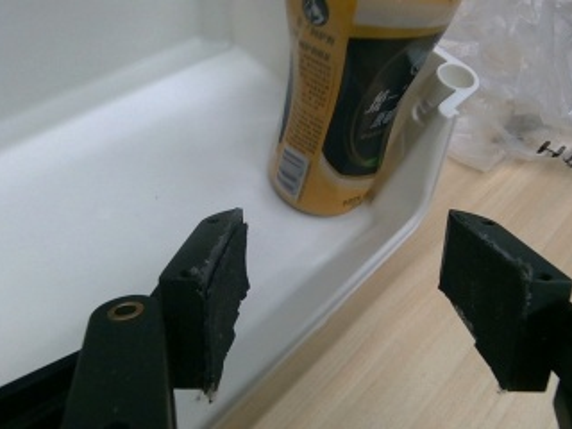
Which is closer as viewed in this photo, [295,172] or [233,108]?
[295,172]

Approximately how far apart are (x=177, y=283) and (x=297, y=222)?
140mm

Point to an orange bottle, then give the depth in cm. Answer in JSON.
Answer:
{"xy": [342, 99], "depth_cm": 14.1}

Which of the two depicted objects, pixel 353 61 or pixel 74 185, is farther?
pixel 74 185

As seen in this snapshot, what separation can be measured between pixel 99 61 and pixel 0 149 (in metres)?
0.073

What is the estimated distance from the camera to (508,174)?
0.239 metres

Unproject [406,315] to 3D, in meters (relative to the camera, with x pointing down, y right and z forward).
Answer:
(0.049, 0.059, 0.186)

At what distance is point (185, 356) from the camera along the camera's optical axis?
0.074m

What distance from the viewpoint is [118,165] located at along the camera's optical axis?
0.712 ft

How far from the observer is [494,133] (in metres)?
0.252

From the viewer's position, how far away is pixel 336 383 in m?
0.168

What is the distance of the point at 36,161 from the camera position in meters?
0.214

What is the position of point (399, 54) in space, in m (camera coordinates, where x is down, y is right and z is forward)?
(-0.052, 0.037, 0.123)

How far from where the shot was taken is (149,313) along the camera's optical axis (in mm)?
67

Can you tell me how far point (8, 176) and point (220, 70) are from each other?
13.8 cm

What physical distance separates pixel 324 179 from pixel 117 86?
0.500ft

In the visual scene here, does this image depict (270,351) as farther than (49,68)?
No

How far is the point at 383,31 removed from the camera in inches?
4.50
